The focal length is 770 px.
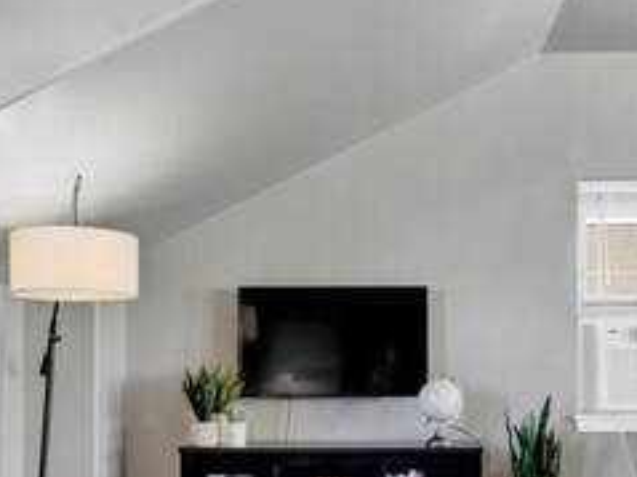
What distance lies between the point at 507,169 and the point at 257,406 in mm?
1648

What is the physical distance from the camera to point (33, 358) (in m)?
3.59

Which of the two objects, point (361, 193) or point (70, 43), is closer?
point (70, 43)

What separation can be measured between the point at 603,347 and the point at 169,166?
7.10 ft

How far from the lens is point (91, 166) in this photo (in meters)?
2.83

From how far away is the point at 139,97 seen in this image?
2.53 m

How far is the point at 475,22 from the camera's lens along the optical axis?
3118mm

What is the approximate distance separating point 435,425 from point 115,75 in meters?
1.98

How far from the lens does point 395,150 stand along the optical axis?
3.78 m

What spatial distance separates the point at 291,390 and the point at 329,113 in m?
1.23

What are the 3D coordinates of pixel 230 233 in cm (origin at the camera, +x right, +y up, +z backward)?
(-40, 0, -381)

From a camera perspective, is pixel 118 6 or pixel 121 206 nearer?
pixel 118 6

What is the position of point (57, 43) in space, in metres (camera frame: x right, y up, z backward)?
(-0.68, 0.49, -2.25)

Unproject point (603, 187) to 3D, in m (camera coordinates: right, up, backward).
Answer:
(1.39, 0.23, -3.70)

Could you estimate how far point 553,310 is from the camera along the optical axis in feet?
11.8

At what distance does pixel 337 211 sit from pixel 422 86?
27.6 inches

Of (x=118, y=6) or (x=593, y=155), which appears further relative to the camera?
(x=593, y=155)

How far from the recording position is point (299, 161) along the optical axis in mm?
3653

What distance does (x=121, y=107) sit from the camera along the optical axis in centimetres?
254

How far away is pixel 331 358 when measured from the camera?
11.6 ft

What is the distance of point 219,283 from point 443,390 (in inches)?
47.6
